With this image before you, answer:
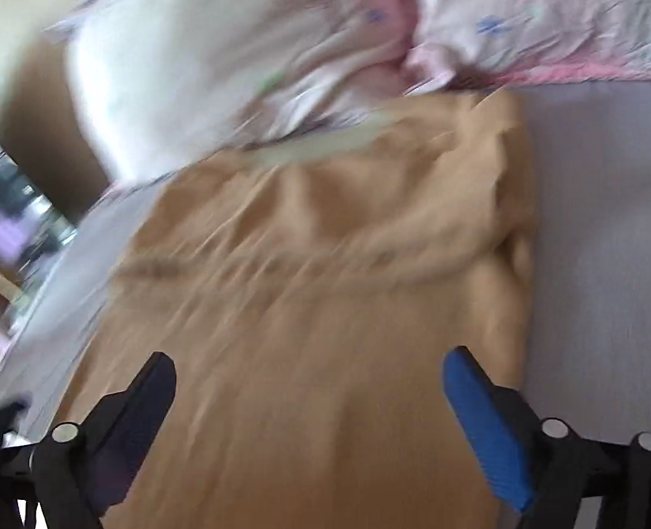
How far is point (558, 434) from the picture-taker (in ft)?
0.216

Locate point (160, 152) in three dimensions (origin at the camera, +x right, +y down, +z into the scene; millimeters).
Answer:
(-229, -155, 463)

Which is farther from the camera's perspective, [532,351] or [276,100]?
[276,100]

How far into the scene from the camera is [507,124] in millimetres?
246

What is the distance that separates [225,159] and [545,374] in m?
0.387

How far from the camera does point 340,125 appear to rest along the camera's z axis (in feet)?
1.182

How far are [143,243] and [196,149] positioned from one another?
155 millimetres

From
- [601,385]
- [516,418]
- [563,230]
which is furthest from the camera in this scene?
[563,230]

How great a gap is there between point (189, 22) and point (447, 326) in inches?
15.23

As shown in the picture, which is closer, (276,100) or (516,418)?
(516,418)

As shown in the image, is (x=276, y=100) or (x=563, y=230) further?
(x=276, y=100)

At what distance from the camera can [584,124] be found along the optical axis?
242mm

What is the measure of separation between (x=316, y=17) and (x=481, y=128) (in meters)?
0.201

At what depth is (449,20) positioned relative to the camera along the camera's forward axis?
29.5 centimetres

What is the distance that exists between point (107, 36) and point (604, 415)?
626 millimetres

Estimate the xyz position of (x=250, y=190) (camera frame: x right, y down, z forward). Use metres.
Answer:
(-0.071, -0.070, 0.341)

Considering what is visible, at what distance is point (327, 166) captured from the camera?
31.4 cm

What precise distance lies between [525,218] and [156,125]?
44.2cm

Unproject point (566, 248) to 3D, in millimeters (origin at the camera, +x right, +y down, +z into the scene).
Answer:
(146, -9, 190)

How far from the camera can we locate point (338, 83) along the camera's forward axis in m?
0.350

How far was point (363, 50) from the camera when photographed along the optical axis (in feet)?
1.127

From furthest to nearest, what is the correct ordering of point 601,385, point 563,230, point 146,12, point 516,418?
point 146,12 > point 563,230 > point 601,385 > point 516,418

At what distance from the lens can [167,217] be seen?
0.375 meters
